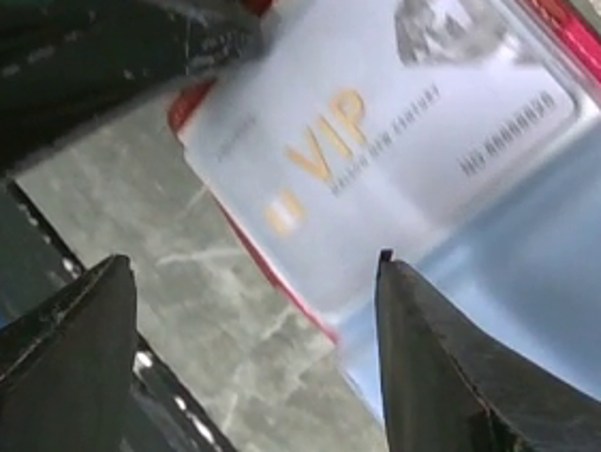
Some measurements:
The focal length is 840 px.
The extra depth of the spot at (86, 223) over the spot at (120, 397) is 140 millimeters.
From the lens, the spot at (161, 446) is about 293 millimeters away.
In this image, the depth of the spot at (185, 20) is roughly 178 millimeters.
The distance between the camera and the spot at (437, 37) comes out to 169 millimeters.
